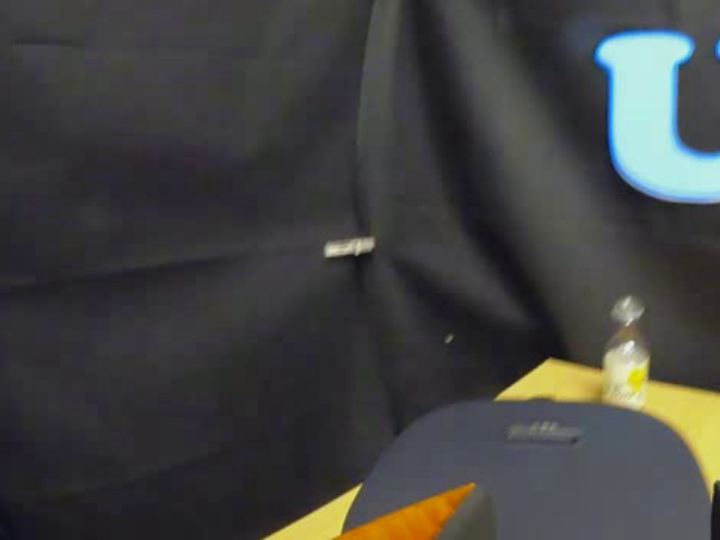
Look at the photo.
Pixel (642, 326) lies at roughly 0.68 m from the camera.
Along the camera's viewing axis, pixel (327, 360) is 0.99 m out.
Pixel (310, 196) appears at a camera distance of 0.94 m.
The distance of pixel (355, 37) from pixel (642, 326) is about 0.85 m.
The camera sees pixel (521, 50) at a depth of 0.77 m.
